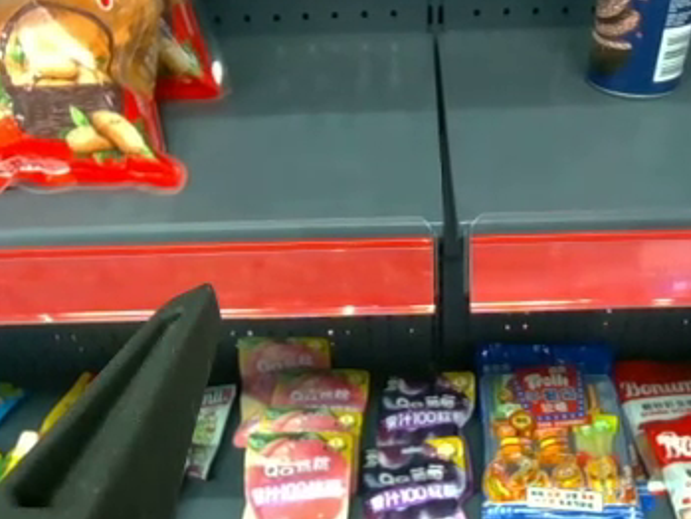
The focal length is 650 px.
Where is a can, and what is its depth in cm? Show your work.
Location: (648, 0)
Opposite edges: (595, 25), (689, 38)
Size in pixels = √((689 - 595)² + (38 - 25)²) = 95 px
Real size ≈ 6.1 cm
Depth = focal length × real size / size in pixels = 650 × 6.1 / 95 = 41.7 cm
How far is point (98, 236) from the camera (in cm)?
33.7
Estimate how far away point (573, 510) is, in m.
0.645
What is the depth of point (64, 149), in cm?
36.7
